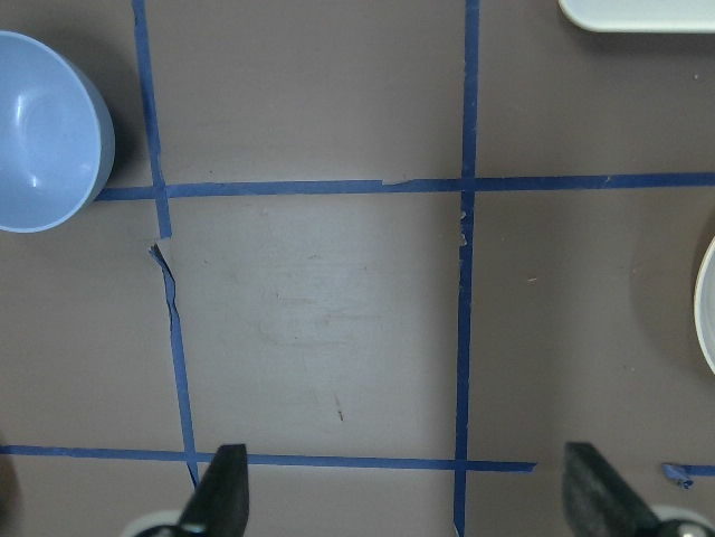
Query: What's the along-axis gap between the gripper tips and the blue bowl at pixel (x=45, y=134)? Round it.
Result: Estimated 25 centimeters.
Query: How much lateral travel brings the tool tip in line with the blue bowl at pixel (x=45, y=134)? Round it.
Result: For the blue bowl at pixel (x=45, y=134): 26 centimeters left.
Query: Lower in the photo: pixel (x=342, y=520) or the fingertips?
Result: In the photo, pixel (x=342, y=520) appears lower than the fingertips.
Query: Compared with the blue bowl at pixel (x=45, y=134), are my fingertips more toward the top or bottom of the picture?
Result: The fingertips are nearer the bottom of the picture than the blue bowl at pixel (x=45, y=134).
